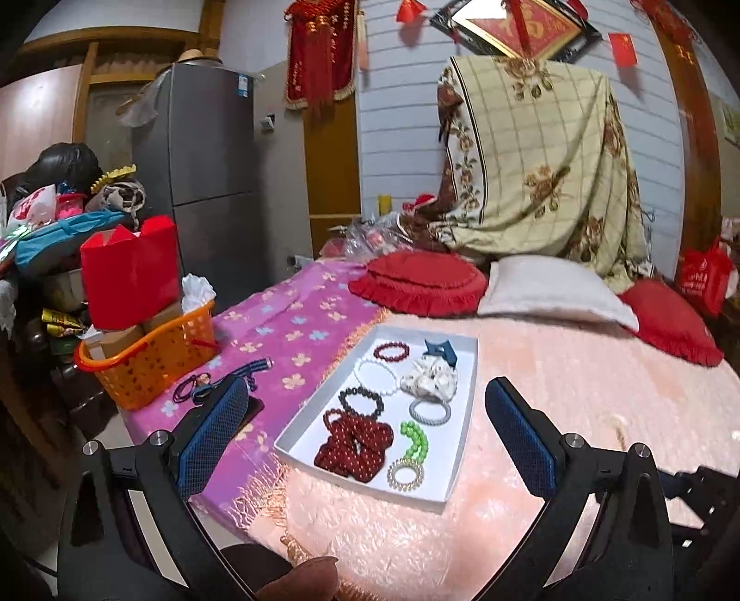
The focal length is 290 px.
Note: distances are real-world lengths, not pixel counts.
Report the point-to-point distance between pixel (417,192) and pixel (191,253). Approx. 110.3 cm
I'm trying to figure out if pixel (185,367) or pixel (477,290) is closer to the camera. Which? Pixel (185,367)
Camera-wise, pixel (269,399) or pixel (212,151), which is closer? Pixel (269,399)
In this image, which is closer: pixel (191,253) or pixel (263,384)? Pixel (263,384)
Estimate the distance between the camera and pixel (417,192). Approx. 130.8 cm
